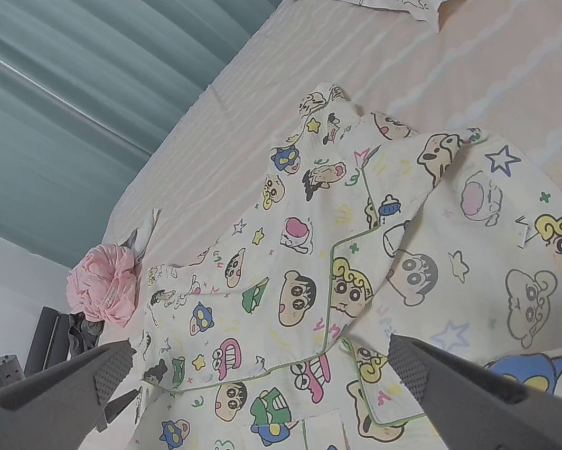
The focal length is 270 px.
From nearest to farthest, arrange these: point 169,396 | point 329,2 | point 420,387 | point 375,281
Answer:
point 420,387
point 375,281
point 169,396
point 329,2

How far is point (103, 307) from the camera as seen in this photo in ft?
1.851

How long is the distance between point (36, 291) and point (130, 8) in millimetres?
2491

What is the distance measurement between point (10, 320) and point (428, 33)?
3.100m

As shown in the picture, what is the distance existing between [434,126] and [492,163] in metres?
0.082

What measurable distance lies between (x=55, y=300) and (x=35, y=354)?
21.56 inches

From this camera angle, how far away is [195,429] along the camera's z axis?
27.8cm

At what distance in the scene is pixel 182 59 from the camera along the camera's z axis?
4.040ft

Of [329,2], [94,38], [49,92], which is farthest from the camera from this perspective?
[49,92]

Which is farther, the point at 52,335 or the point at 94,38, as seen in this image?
the point at 52,335

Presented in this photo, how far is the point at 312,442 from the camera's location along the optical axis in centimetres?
18.8

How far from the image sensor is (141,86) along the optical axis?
1.276 meters

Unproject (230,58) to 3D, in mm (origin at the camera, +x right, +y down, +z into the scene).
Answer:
(-258, -882, 1282)

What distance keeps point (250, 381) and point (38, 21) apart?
182.0cm

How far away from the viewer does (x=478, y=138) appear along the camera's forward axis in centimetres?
18.2

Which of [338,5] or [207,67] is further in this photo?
[207,67]

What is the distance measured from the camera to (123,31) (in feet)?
3.440

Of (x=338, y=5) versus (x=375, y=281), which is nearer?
(x=375, y=281)

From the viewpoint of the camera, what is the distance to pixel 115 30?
1.036 m

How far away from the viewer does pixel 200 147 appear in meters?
0.740

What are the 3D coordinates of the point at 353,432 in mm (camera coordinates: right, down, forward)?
(55, 149, 169)

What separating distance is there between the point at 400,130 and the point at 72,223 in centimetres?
236.6

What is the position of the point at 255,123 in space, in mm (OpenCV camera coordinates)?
(-50, -207, 533)
